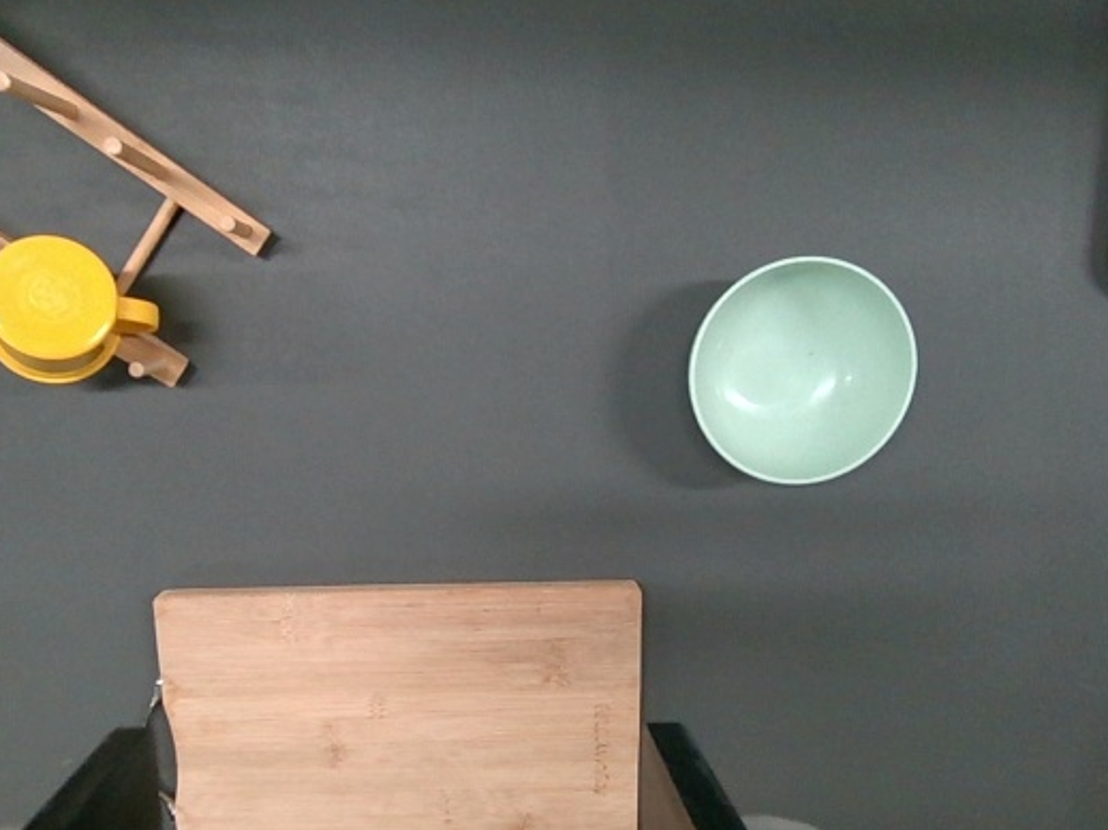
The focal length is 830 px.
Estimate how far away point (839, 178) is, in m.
0.519
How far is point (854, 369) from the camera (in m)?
0.514
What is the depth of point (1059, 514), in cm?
55.6
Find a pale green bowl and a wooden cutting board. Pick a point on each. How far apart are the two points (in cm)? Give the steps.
Pale green bowl: at (803, 354), depth ≈ 52.5 cm
Wooden cutting board: at (422, 743), depth ≈ 57.7 cm
Difference in the image plane ≈ 36.0 cm
Depth difference = 57.7 - 52.5 = 5.2 cm
Distance = sqrt(difference in the image plane^2 + depth difference^2) = sqrt(36.0^2 + 5.2^2) = 36.4 cm
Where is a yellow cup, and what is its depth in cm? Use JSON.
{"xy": [56, 317], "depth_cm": 43.5}
